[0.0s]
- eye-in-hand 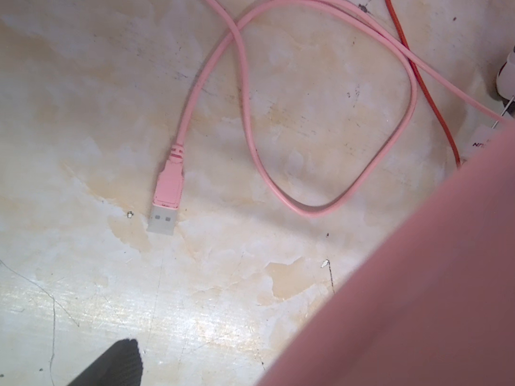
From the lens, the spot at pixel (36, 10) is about 16.2 cm away.
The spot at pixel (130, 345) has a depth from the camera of 9.2 cm.
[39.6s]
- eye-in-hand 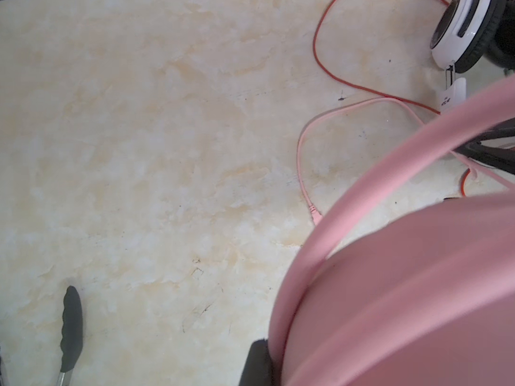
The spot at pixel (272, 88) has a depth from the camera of 46.9 cm.
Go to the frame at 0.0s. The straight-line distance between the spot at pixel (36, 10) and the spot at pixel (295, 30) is 14.5 cm.
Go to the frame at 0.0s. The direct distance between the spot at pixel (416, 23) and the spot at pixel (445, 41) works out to 3.5 cm.
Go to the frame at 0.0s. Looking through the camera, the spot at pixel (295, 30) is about 20.8 cm away.
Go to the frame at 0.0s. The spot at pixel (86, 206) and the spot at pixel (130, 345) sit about 11.6 cm from each other.
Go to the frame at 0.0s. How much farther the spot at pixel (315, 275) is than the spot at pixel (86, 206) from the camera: 6.1 cm.
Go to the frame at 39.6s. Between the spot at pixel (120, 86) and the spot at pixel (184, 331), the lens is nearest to the spot at pixel (184, 331).
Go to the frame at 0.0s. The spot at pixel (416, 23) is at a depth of 24.0 cm.
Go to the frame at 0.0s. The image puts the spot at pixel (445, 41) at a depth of 25.3 cm.
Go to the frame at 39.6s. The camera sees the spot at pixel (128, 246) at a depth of 45.0 cm.
